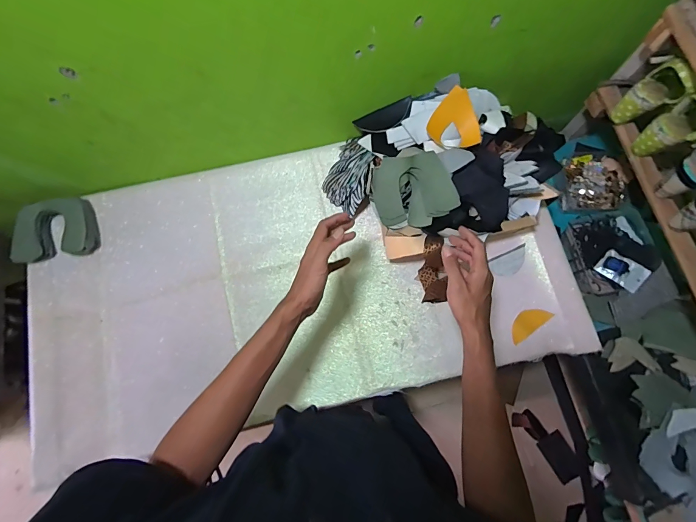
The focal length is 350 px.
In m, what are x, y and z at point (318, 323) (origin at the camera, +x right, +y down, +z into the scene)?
(-0.064, 0.137, 0.785)

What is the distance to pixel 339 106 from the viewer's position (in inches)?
30.20

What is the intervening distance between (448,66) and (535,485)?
1490 mm

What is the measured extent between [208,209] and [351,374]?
0.51m

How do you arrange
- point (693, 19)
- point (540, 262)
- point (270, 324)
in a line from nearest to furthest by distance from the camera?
point (270, 324)
point (693, 19)
point (540, 262)

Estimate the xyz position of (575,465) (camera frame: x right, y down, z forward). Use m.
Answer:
(0.875, 0.783, 1.326)

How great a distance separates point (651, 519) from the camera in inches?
30.02

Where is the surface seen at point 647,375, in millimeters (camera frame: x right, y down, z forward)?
(727, 277, 826)

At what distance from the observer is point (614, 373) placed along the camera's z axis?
0.84 meters

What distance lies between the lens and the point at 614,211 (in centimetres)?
90.2

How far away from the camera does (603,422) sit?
0.85 metres

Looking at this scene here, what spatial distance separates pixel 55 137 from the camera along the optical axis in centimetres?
67.2

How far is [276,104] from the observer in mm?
735

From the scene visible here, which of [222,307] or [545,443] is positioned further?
[545,443]

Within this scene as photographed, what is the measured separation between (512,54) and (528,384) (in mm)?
1248

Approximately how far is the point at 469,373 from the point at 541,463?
4.051ft

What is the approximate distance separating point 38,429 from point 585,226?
132.1 centimetres

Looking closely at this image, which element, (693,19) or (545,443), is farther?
(545,443)

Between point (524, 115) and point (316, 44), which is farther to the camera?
point (524, 115)

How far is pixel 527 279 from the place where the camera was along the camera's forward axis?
30.75 inches

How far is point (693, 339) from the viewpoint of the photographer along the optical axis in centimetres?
80.4

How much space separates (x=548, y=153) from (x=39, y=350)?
1.33 metres

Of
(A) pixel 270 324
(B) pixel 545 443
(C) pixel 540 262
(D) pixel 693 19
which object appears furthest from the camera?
(B) pixel 545 443
